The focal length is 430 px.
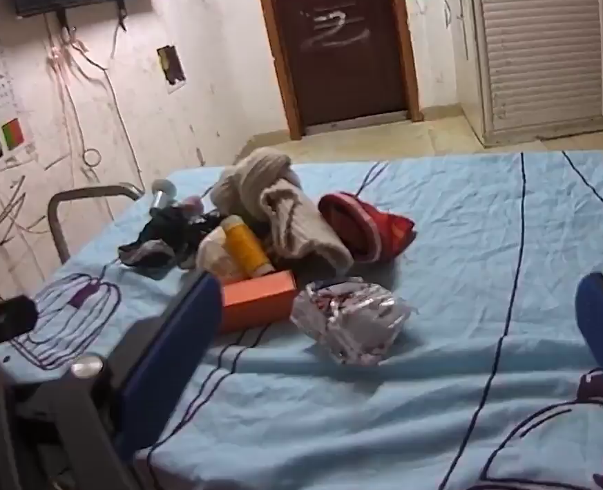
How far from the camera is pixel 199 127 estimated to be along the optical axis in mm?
2163

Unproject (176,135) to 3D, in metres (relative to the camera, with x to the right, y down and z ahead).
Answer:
(-0.611, -0.488, 1.928)

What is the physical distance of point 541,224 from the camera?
30.4cm

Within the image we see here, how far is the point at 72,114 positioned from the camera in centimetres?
123.1

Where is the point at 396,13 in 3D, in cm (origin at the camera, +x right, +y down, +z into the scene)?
(54.5, -140.7, 227.6)

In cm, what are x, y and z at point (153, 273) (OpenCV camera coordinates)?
(-14.2, 3.1, 39.1)

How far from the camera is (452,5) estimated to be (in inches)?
77.82

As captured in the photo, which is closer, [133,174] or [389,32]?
[133,174]

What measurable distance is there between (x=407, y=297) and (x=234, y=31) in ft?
8.766

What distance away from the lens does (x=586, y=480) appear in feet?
0.459

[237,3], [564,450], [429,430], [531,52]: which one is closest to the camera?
[564,450]

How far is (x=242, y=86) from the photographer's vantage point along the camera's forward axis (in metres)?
2.710

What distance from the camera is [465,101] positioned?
90.96 inches

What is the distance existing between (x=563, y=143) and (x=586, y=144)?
0.131 meters

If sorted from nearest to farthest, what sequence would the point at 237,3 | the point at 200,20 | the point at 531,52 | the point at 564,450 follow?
the point at 564,450, the point at 531,52, the point at 200,20, the point at 237,3

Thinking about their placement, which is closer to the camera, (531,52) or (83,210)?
(83,210)

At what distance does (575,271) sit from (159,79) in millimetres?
1904

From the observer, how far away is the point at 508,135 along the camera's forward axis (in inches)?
79.53

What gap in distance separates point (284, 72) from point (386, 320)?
8.662 feet

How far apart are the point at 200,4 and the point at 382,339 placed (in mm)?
2489

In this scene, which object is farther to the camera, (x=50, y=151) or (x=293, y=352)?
(x=50, y=151)

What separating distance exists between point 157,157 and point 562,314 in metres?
1.773

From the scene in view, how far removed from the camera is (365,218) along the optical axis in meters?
0.305
